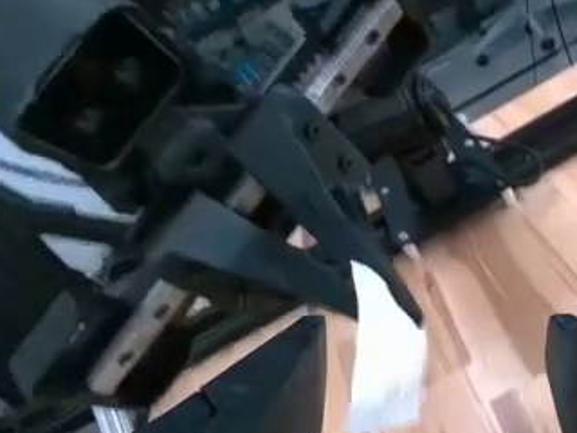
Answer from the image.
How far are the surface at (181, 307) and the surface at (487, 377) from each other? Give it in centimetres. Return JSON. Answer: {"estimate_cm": 26.3}
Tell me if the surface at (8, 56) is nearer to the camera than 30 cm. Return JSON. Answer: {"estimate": true}
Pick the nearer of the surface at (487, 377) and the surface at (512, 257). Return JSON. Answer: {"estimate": "surface at (487, 377)"}
